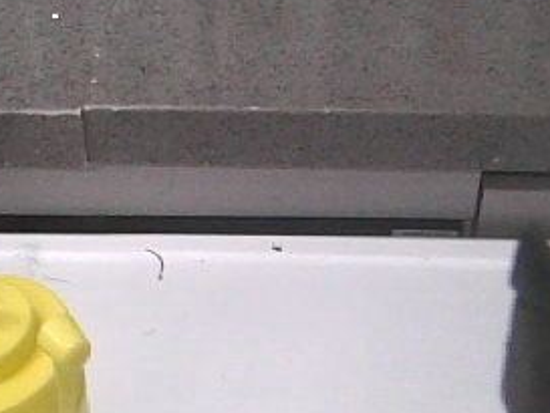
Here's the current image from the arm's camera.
[request] Depth reading at the spot at 409,218? [inches] No need to be exact.
[reply] 24 inches
[request] how far away is the spot at 85,45 from the camera in this shot
[inches] No need to be exact.
[reply] 23 inches
[request] Which is closer: the spot at 37,313, the spot at 311,309?
[reply] The spot at 37,313
